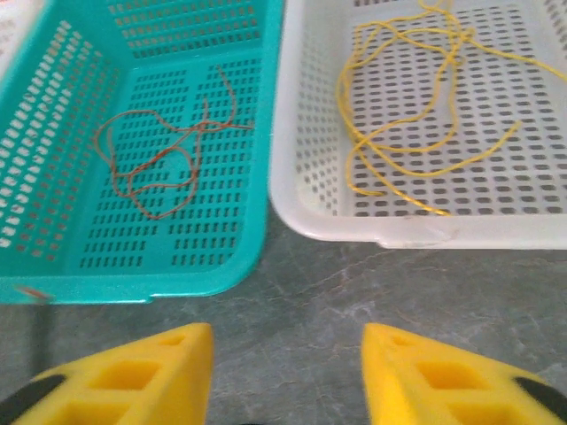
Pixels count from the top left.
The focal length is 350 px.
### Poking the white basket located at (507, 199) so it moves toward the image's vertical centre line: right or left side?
right

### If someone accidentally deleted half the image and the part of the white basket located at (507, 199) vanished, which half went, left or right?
right

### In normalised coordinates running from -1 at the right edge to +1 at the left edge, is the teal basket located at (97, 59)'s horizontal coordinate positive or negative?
positive

